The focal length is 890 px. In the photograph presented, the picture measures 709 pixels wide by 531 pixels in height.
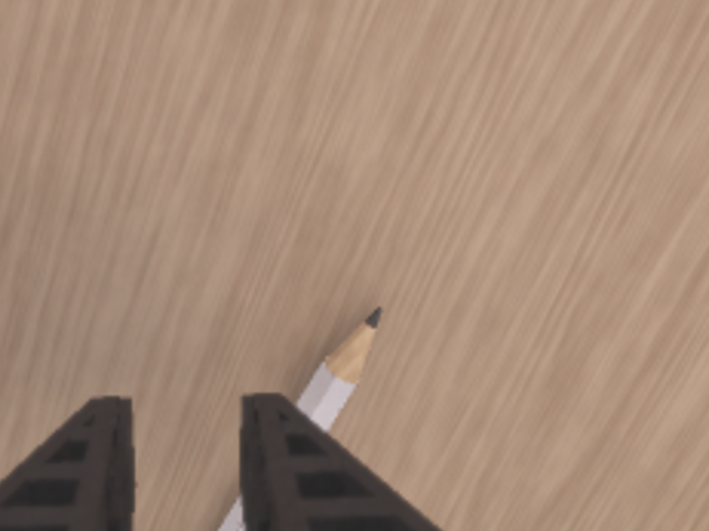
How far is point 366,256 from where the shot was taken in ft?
0.607

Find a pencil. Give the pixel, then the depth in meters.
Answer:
[320,406], 0.188 meters

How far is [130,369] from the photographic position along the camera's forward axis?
0.185 m

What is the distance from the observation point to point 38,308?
0.174 m

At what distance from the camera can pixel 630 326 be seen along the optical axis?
0.207 m
